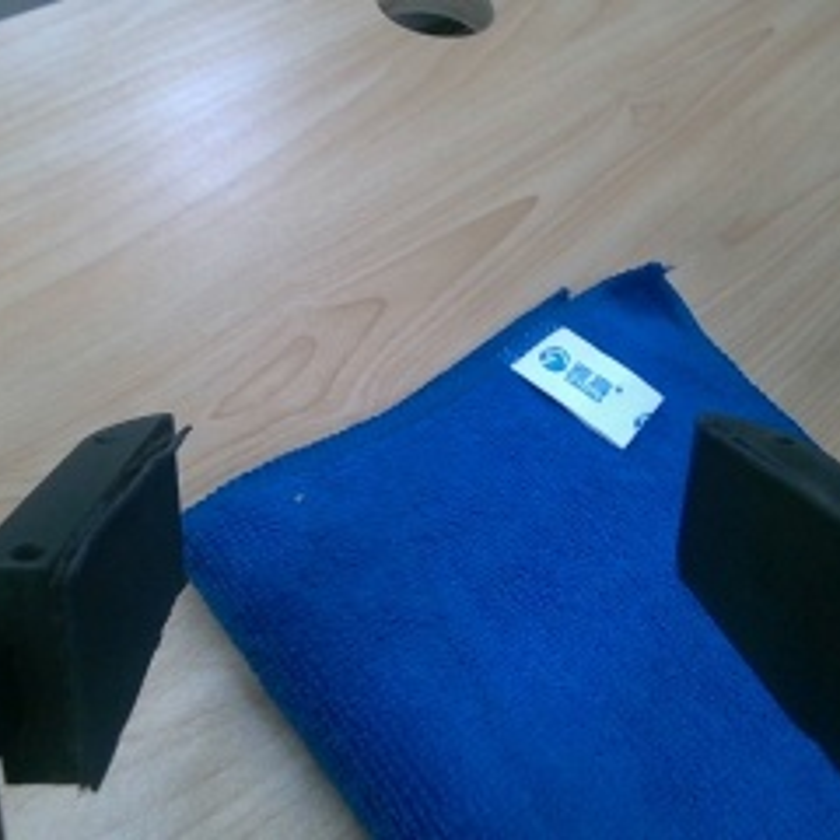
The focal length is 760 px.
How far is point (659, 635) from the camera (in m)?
0.17
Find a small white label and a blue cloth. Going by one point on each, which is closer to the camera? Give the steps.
Small white label: pixel (568, 369), depth: about 20.0 cm
Blue cloth: pixel (516, 691), depth: about 15.9 cm
Comparison: 15.9 < 20.0
Closer to the camera: blue cloth
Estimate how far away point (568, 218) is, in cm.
24.7
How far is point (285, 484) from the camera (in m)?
0.18
